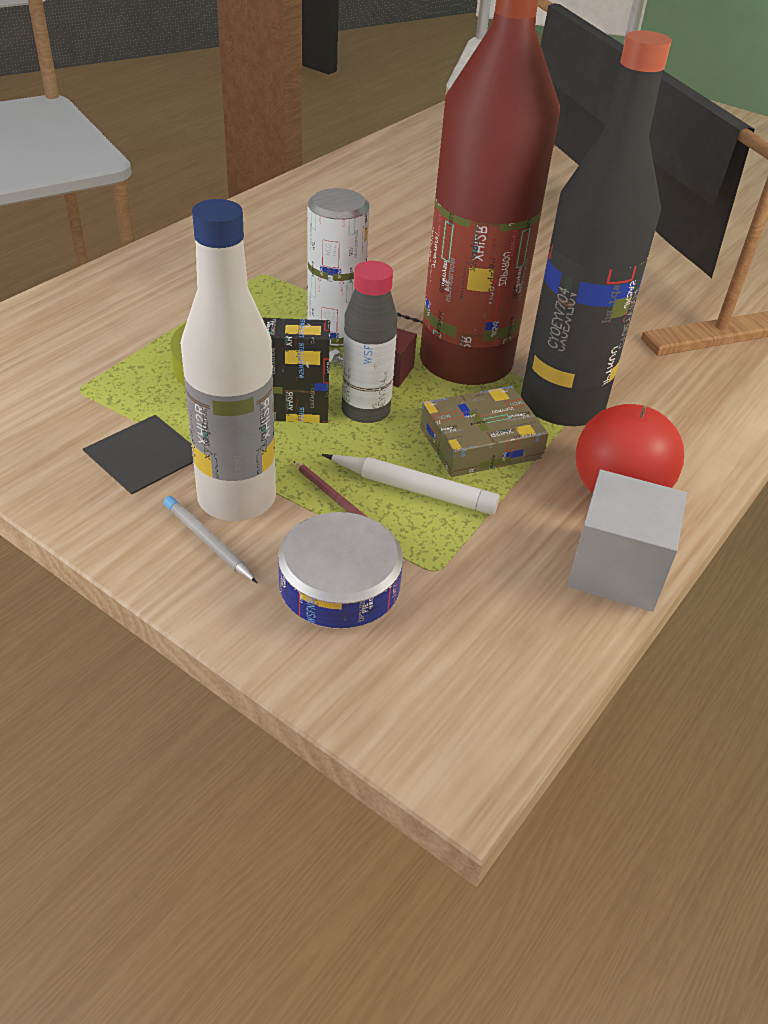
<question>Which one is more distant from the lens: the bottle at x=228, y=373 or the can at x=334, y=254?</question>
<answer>Looking at the bottle at x=228, y=373 and the can at x=334, y=254, the one further back is the can.</answer>
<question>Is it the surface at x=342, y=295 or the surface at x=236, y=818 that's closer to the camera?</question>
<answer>Of the surface at x=342, y=295 and the surface at x=236, y=818, nearest the camera position is the surface at x=342, y=295.</answer>
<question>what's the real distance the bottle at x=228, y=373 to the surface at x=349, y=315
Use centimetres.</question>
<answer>The real-world distance between the bottle at x=228, y=373 and the surface at x=349, y=315 is approximately 16.0 cm.</answer>
